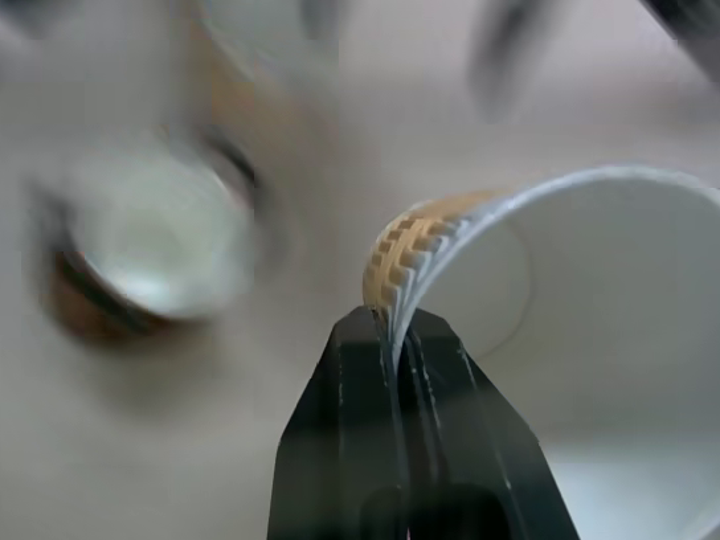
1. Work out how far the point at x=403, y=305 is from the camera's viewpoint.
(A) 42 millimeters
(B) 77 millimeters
B
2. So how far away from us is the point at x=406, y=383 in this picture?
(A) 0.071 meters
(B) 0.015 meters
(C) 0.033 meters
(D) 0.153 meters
A
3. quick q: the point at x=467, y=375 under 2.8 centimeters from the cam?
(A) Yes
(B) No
B
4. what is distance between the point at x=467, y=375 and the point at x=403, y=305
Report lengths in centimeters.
1.4 centimeters.
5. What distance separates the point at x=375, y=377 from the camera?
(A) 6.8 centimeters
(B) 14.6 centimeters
A
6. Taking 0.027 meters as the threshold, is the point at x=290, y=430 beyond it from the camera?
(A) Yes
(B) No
A
